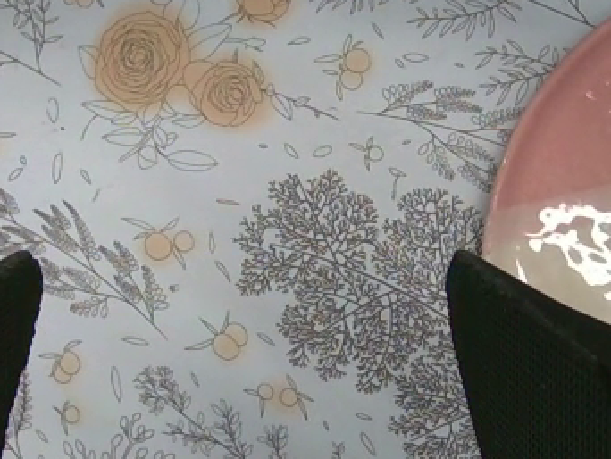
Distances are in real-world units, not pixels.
d(the point at (x=159, y=349), the point at (x=481, y=184)) = 13.7 cm
the point at (x=329, y=456) distance to camera = 26.6 cm
estimated 3D distance, the point at (x=610, y=63) to the point at (x=329, y=456) = 17.2 cm
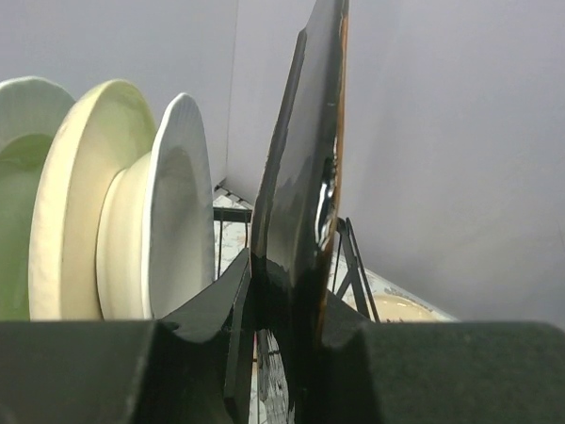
d(the point at (x=137, y=32), the point at (x=138, y=134)) = 25.1 cm
the point at (x=390, y=11) distance to camera = 45.9 cm
estimated 3D distance, the point at (x=141, y=97) to the point at (x=390, y=11) = 36.6 cm
